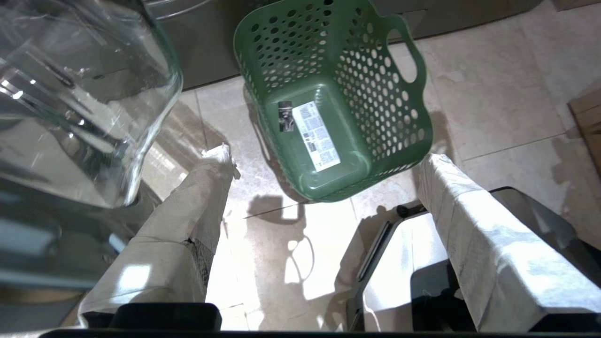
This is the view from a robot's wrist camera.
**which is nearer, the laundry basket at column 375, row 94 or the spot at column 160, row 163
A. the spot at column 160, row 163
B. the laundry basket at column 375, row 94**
B.

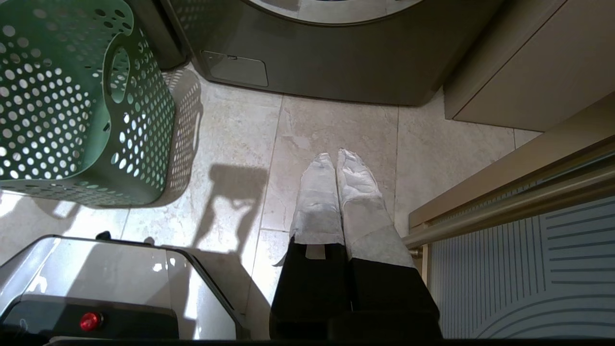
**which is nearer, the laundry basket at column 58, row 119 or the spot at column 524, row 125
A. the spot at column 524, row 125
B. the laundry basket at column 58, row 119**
B.

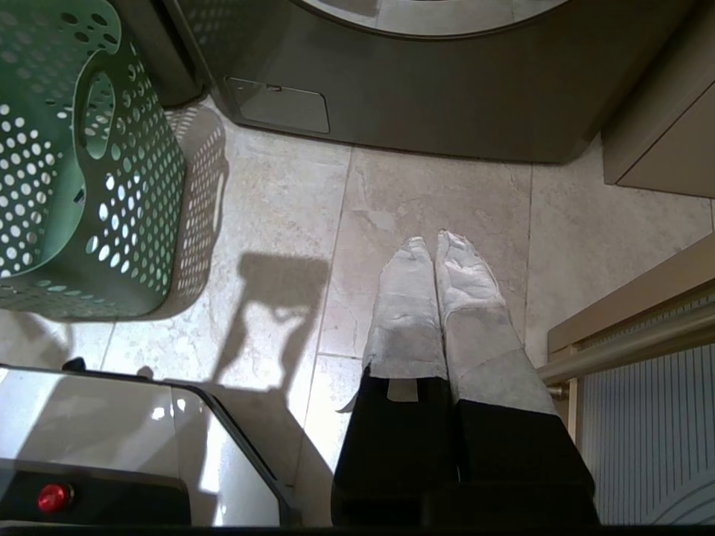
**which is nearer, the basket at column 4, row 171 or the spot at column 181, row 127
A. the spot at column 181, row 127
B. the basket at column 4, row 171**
B.

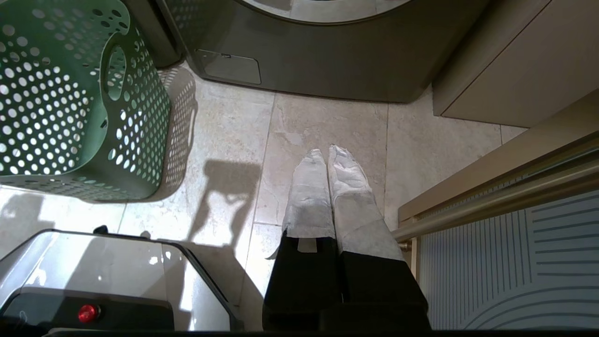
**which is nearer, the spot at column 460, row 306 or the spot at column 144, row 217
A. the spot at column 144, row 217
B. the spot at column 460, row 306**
B.

